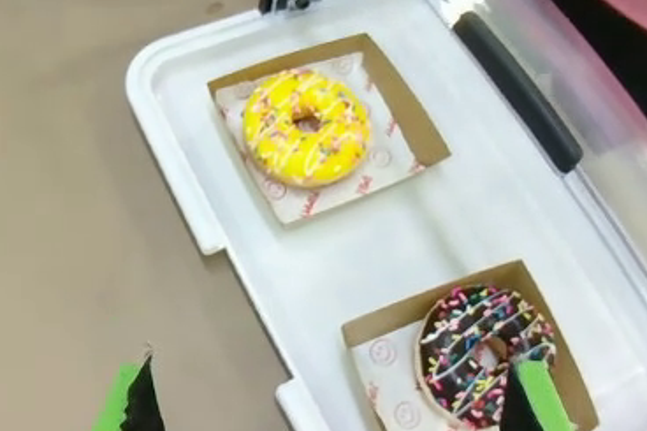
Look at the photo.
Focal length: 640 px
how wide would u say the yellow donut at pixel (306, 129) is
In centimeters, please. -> I'd put it at 9.3 centimetres.
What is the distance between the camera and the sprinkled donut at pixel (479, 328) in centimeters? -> Estimated at 39.6 centimetres.
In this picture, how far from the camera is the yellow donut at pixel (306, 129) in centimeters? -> Somewhere near 45.7 centimetres.
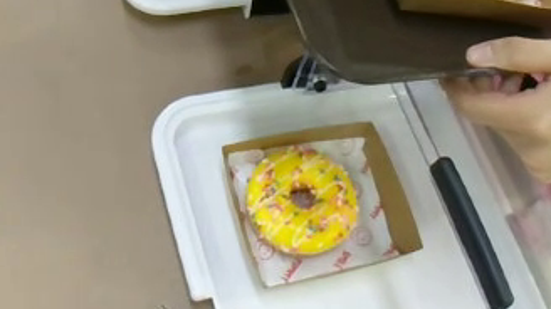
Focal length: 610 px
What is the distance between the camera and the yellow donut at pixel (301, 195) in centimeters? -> Estimated at 49.9 centimetres.
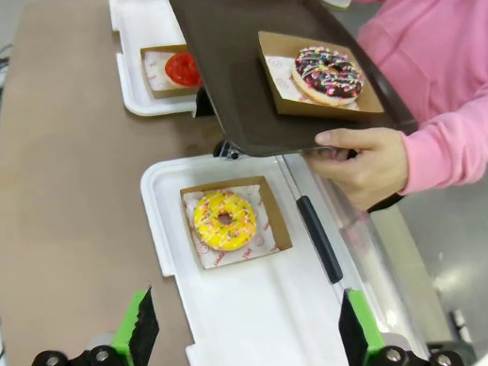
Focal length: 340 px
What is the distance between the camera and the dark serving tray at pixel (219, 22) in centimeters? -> Estimated at 46.5 centimetres.
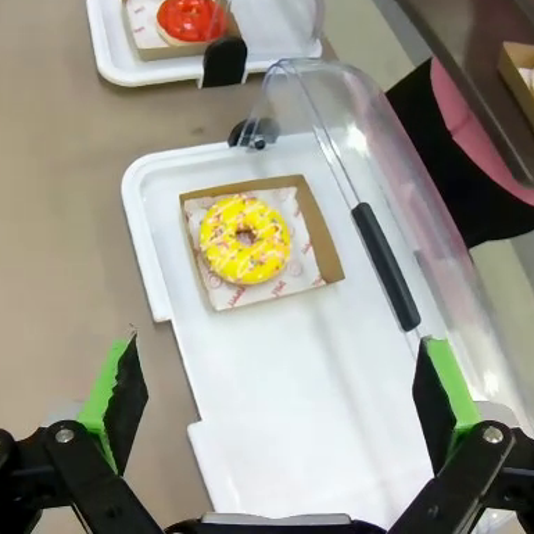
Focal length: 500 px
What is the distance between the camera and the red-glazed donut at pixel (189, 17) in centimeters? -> Estimated at 63.1 centimetres.
